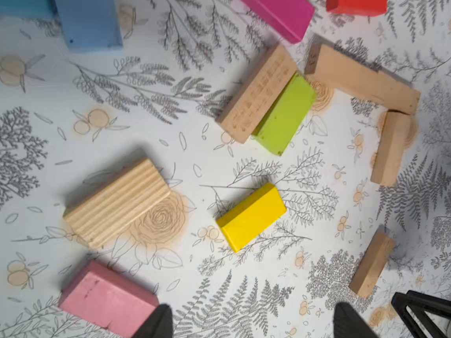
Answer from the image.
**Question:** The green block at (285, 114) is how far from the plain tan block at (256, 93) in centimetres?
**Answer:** 3.0 centimeters

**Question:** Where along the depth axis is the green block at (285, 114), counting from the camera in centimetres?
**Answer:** 21.6 centimeters

